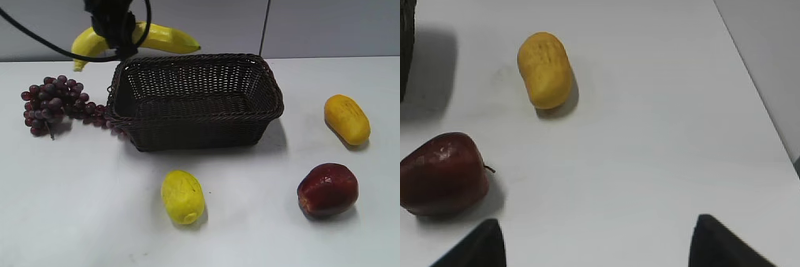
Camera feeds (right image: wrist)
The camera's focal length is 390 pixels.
how far in front of the tool tip is the red apple seen at (439, 175), along the approach
No need to be exact.
approx. 22 cm

Distance of the orange-yellow mango-like fruit seen at (544, 70) from the gripper fingertips? No need to be exact.
approx. 38 cm

In order to align with the red apple seen at (439, 175), should the arm translate left or right?
left

